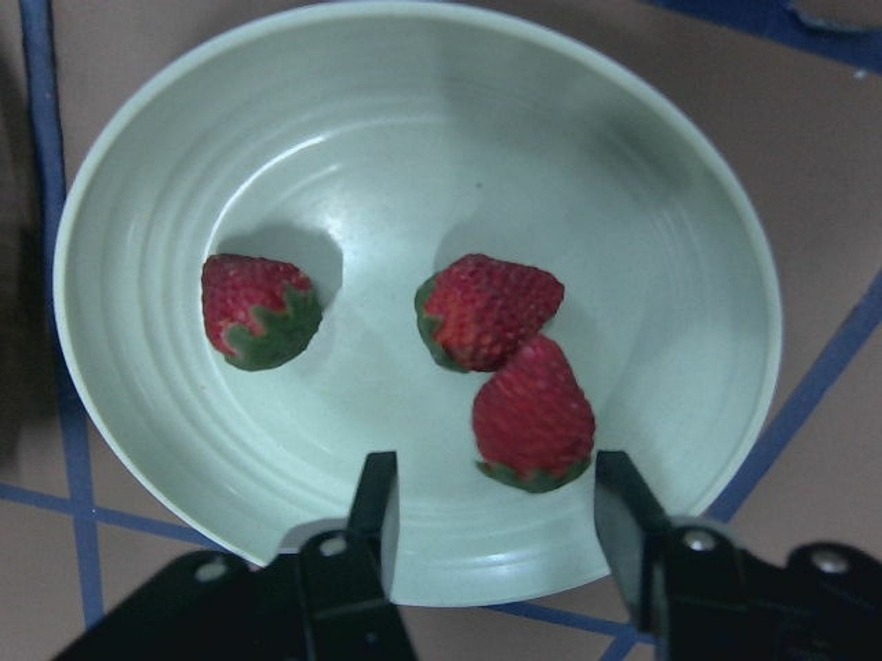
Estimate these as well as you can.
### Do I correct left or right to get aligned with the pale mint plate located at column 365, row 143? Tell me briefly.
Left!

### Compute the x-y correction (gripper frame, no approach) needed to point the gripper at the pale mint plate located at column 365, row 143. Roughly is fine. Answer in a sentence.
It's 1 inch left and 3 inches up.

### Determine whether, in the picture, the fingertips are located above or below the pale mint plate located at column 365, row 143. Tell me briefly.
In the picture, the fingertips are below the pale mint plate located at column 365, row 143.

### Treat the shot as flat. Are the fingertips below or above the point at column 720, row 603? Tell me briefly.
The fingertips appear above the point at column 720, row 603 in the shot.

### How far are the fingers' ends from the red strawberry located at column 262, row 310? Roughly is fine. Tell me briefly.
Roughly 3 inches.

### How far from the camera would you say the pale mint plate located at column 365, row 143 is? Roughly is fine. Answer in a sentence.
It's roughly 6 inches from the lens.

